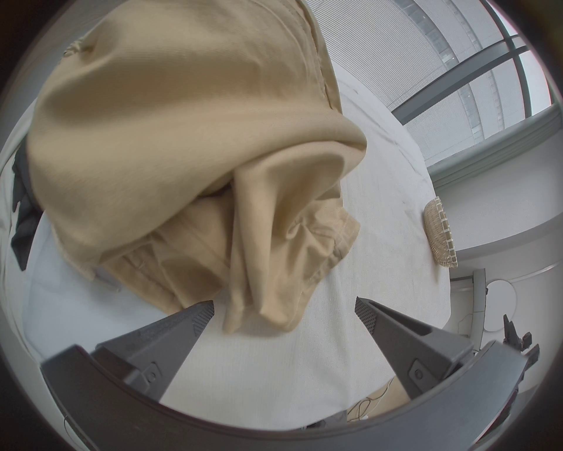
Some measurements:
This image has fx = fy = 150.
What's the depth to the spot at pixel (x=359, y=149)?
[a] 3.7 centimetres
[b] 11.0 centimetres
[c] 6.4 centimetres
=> [b]
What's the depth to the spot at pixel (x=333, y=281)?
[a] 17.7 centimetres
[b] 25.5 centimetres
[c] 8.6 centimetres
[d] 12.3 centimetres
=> [a]
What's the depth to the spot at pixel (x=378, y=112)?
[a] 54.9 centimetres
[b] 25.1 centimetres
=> [a]
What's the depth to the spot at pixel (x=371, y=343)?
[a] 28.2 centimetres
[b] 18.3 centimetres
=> [b]
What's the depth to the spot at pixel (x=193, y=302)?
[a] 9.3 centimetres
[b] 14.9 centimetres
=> [a]
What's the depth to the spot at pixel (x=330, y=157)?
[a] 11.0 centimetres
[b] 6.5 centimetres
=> [b]
